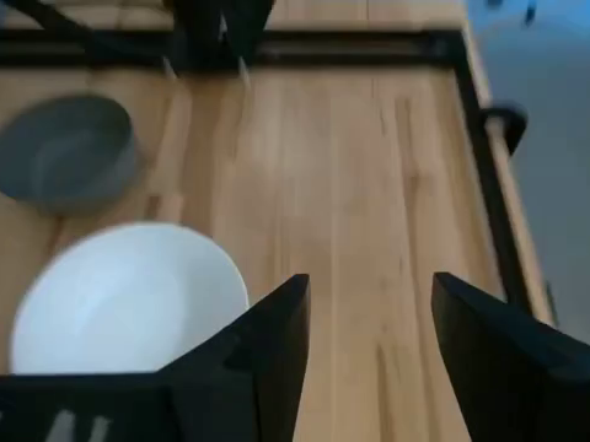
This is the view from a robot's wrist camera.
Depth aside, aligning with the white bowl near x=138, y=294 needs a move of 0.21 meters to the left and 0.14 meters down.
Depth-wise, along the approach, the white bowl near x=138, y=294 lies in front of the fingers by 0.24 meters.
